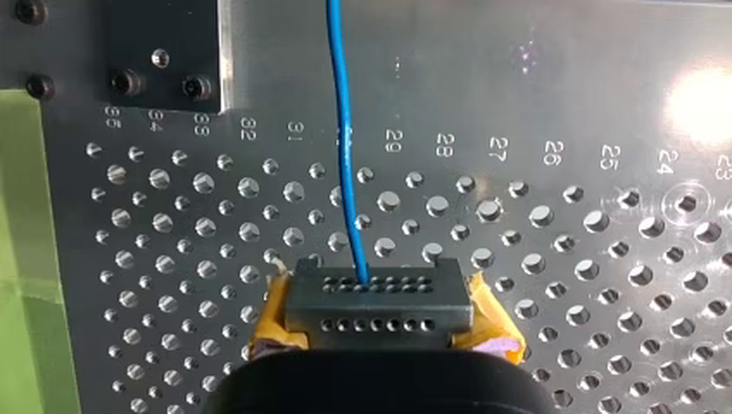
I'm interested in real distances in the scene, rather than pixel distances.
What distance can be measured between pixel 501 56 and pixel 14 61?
0.20 metres

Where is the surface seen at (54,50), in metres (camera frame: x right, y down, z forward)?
(-0.130, -0.071, 0.215)

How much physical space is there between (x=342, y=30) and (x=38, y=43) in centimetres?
12.9

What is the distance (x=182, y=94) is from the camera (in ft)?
0.67

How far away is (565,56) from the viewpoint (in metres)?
0.18

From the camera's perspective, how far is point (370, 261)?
0.22 metres

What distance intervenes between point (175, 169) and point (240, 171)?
0.097ft

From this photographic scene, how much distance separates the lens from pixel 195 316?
0.24 meters

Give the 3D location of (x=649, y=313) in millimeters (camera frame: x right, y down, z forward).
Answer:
(112, 36, 207)

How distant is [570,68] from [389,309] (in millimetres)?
124

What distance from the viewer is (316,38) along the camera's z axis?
0.20 metres

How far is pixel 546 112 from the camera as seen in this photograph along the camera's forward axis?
7.52 inches

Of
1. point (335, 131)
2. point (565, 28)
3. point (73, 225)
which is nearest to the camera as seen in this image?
point (565, 28)

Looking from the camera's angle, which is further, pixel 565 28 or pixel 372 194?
pixel 372 194

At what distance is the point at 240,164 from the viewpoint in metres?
0.22

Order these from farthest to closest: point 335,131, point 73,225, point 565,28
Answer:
point 73,225 > point 335,131 > point 565,28

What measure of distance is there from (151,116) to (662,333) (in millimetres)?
226

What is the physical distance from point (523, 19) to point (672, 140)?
6.9 cm

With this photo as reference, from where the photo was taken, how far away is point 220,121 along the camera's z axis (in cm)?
21.3

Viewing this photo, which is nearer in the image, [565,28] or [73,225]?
[565,28]

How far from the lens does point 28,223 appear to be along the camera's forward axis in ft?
0.80

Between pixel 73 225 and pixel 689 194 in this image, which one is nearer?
pixel 689 194

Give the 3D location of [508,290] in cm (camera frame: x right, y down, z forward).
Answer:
(5.8, 2.8, 21.4)
